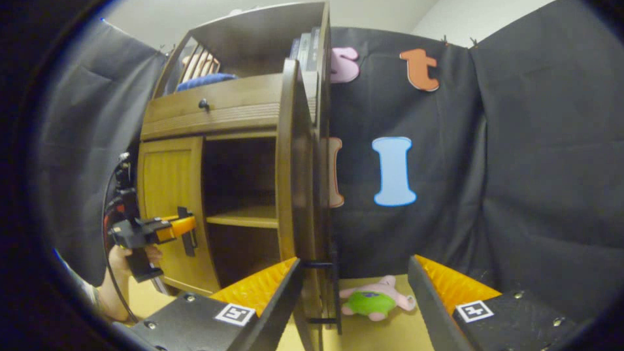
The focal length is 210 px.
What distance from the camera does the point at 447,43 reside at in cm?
82.0

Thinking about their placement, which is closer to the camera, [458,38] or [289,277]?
[289,277]

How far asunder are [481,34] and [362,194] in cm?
135.0

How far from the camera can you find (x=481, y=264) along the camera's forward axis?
2.128 feet

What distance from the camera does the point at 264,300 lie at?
0.300 feet

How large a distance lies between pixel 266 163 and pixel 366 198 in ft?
1.41

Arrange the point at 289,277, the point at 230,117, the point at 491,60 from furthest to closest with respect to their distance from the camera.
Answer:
the point at 491,60
the point at 230,117
the point at 289,277

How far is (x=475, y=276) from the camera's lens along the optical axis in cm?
66.2

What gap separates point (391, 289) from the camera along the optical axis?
508 mm

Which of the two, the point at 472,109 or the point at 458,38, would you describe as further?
the point at 458,38

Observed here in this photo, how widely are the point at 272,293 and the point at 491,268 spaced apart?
3.306 feet

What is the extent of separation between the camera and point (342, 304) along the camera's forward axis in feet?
1.70

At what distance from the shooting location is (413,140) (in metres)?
0.79

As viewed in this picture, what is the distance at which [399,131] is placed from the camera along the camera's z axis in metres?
0.80

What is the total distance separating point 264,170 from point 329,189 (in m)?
0.28

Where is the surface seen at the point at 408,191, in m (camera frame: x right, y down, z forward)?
(0.389, 0.074, 0.780)

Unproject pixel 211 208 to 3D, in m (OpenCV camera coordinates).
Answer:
(-0.311, 0.110, 0.583)

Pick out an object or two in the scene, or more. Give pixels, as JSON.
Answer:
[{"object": "black cloth wall", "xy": [556, 150]}]
